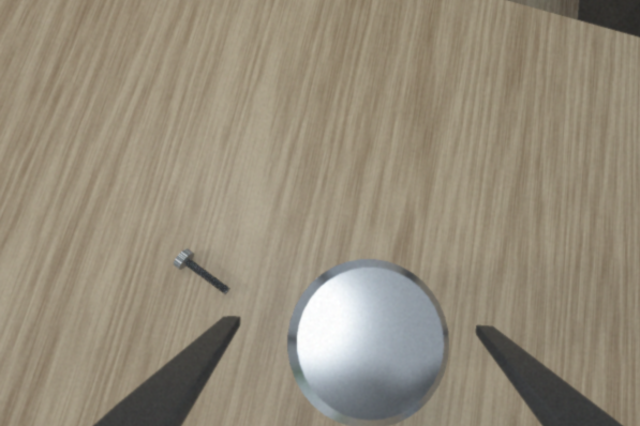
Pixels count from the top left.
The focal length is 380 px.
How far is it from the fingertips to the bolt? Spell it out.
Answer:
Five inches
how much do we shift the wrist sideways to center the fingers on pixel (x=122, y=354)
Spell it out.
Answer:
Left by six inches
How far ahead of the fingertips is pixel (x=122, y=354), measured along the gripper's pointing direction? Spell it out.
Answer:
Three inches
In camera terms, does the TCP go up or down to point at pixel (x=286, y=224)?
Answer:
Up
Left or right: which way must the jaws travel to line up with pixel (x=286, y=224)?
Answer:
Left
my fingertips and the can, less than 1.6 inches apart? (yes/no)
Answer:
Yes
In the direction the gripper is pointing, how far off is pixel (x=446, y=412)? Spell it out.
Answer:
Three inches
